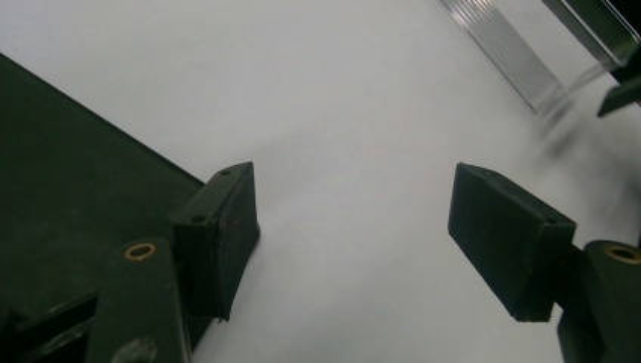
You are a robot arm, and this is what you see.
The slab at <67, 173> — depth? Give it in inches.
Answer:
5.1 in
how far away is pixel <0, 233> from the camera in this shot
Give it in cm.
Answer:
11.4 cm
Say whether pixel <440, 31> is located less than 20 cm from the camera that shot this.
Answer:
no
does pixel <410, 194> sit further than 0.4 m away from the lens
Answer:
no
